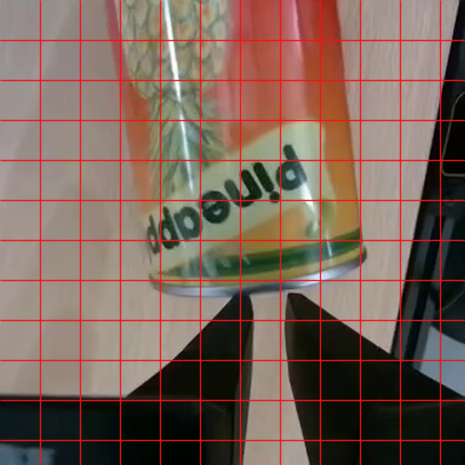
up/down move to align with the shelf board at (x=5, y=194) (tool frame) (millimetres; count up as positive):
+19
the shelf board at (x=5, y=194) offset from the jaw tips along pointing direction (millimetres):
49
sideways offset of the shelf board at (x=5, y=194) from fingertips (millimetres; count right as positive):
-90
